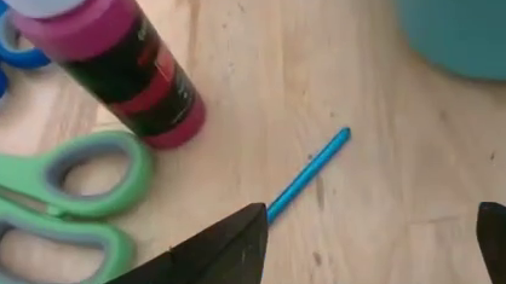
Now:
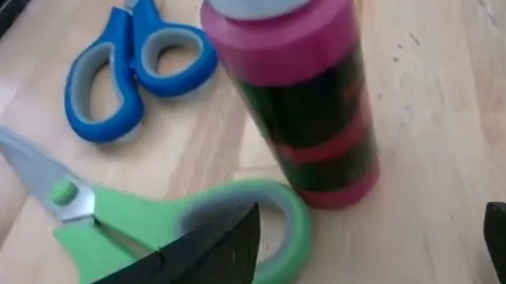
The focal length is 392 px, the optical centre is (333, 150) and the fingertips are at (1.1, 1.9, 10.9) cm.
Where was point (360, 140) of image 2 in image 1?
[167, 94]
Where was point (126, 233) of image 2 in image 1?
[4, 186]
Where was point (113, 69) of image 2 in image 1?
out of view
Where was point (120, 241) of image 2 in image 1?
out of view
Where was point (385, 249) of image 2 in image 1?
[207, 173]
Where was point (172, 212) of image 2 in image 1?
[39, 164]
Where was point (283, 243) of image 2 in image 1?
[123, 178]
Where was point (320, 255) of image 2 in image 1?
[160, 183]
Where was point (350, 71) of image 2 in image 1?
[137, 46]
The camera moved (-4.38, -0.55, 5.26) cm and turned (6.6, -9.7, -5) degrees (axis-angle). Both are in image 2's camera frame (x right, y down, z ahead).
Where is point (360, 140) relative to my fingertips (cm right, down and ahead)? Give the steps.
Same point in image 1: (167, 94)
Lens distortion: small
Without the rotation = (167, 94) rotated by (-6.6, 9.7, 5) degrees = (245, 131)
Disparity in x = 245 - 360 = -115 px
Pixels from centre = 245 - 333 = -88 px
Depth = (focal length × move right - pixels from centre × move ahead) / disparity = (392 × (-4.38) - (-88) × 5.26) / (-115) = (-1716.96 - (-462.88)) / (-115) = -1254.08 / (-115) = 10.9 cm
Right of the camera = (x - centre x) × depth / focal length = (360 - 333) × 10.9 / 392 = 0.8 cm
Down from the camera = (y - centre y) × depth / focal length = (140 - 150) × 10.9 / 392 = -0.3 cm
From the fingertips = (right, down, depth) - fingertips = (0.8, -0.3, 10.9) - (1.1, 1.9, 10.9) = (-0.3, -2.2, 0.0) cm
If I closed now, would that point be between the fingertips? no
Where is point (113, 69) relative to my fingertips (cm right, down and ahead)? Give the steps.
Same point in image 1: out of view, so can't triangulate
Estimated depth ≈ 18.9 cm
Right of the camera = (x - centre x) × depth / focal length = (113 - 333) × 18.9 / 392 = -10.6 cm
Down from the camera = (y - centre y) × depth / focal length = (69 - 150) × 18.9 / 392 = -3.9 cm
From the fingertips = (right, down, depth) - fingertips = (-10.6, -3.9, 18.9) - (1.1, 1.9, 10.9) = (-11.7, -5.8, 8.0) cm
If I closed now, would that point be between the fingertips? no
